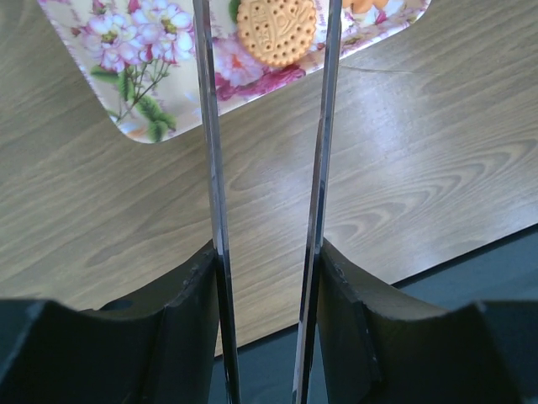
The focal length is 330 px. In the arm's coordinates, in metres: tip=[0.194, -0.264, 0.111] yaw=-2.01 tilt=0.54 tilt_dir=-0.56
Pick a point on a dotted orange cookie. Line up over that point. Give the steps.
Dotted orange cookie: pixel (277, 29)
Spot straight below the gripper: (259, 182)
Error right in the picture ≈ 0.012 m
Error up in the picture ≈ 0.099 m
Picture right, in the arm's axes = (cos(yaw), sin(yaw)) = (cos(-2.01), sin(-2.01)) = (-0.425, -0.905)
Picture up, in the arm's axes = (-sin(yaw), cos(yaw)) = (0.905, -0.425)
Move = error right · picture right + error up · picture up = 0.012 · (-0.425, -0.905) + 0.099 · (0.905, -0.425) = (0.084, -0.053) m
New position = tip + move = (0.194, -0.264) + (0.084, -0.053) = (0.278, -0.317) m
Distance to move = √(0.084² + (-0.053)²) = 0.099 m
Already lined up (within 0.02 m)? 0.099 ≥ 0.02, so no
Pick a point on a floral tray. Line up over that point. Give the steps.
Floral tray: pixel (131, 46)
Spot straight below the gripper: (259, 182)
Error right in the picture ≈ -0.079 m
Error up in the picture ≈ 0.091 m
Picture right, in the arm's axes = (cos(yaw), sin(yaw)) = (cos(-2.01), sin(-2.01)) = (-0.425, -0.905)
Picture up, in the arm's axes = (-sin(yaw), cos(yaw)) = (0.905, -0.425)
Move = error right · picture right + error up · picture up = -0.079 · (-0.425, -0.905) + 0.091 · (0.905, -0.425) = (0.116, 0.033) m
New position = tip + move = (0.194, -0.264) + (0.116, 0.033) = (0.310, -0.231) m
Distance to move = √(0.116² + 0.033²) = 0.121 m
Already lined up (within 0.02 m)? 0.121 ≥ 0.02, so no
